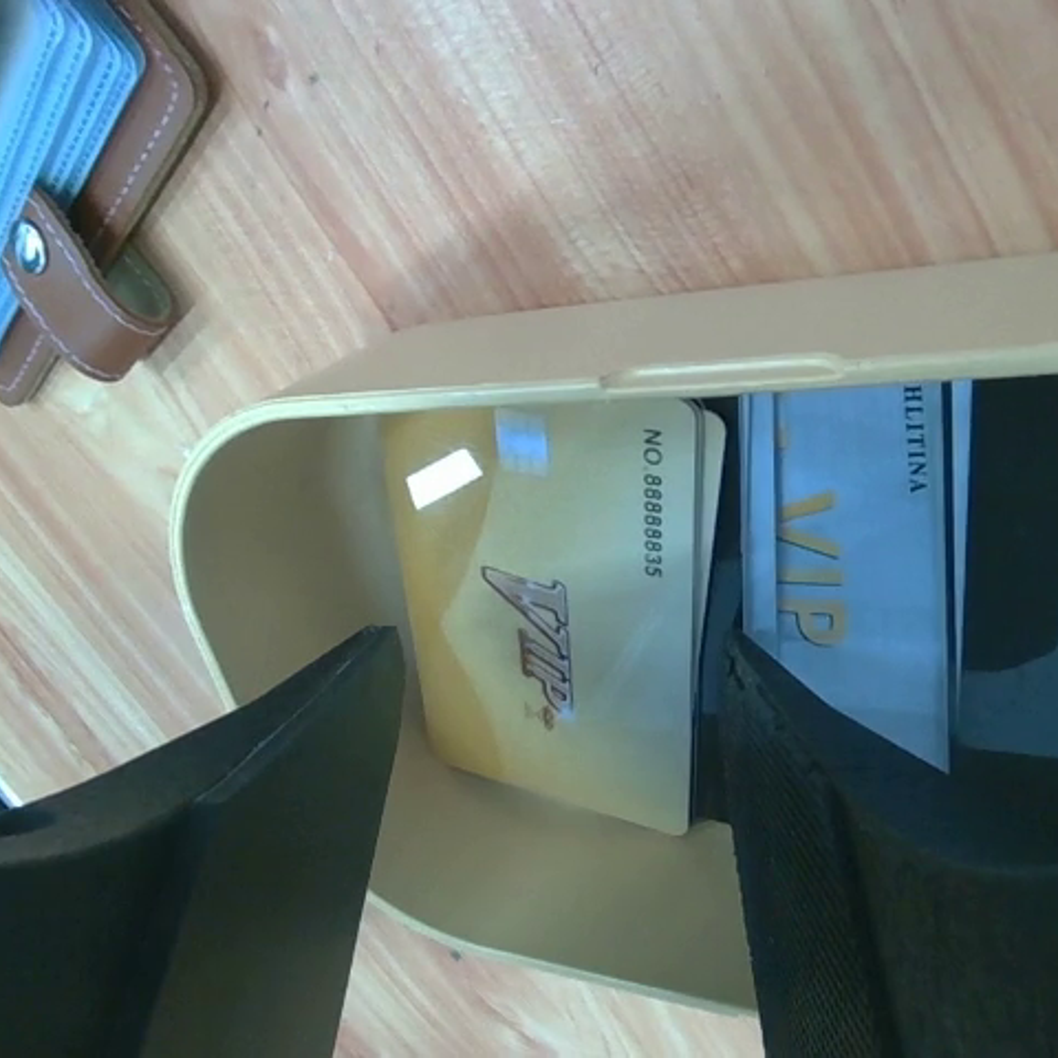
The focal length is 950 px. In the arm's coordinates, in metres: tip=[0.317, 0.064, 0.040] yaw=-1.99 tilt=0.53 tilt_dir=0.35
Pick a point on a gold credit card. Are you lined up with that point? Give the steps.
Gold credit card: at (541, 494)
Going straight down, the gripper lands at: (558, 638)
Offset right in the picture ≈ -0.003 m
Offset up in the picture ≈ 0.025 m
Picture right, in the arm's axes = (cos(yaw), sin(yaw)) = (cos(-1.99), sin(-1.99)) = (-0.407, -0.913)
Picture up, in the arm's axes = (-sin(yaw), cos(yaw)) = (0.913, -0.407)
Move = offset right × picture right + offset up × picture up = -0.003 × (-0.407, -0.913) + 0.025 × (0.913, -0.407) = (0.024, -0.007) m
Target = tip + move = (0.317, 0.064) + (0.024, -0.007) = (0.341, 0.057) m
Length of the move = √(0.024² + (-0.007)²) = 0.025 m
Lined up (within 0.02 m)? 0.025 ≥ 0.02, so no
